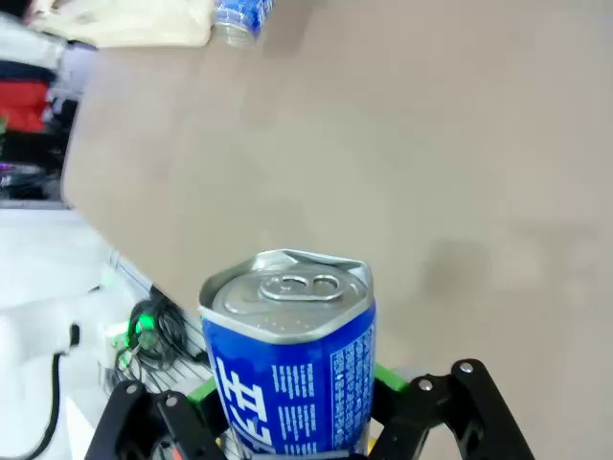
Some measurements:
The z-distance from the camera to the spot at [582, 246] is 0.222 m.
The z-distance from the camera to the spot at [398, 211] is 0.301 m.
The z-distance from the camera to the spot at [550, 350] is 0.235 m.
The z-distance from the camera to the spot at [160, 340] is 0.643 m.
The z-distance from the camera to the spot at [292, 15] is 0.347 m.
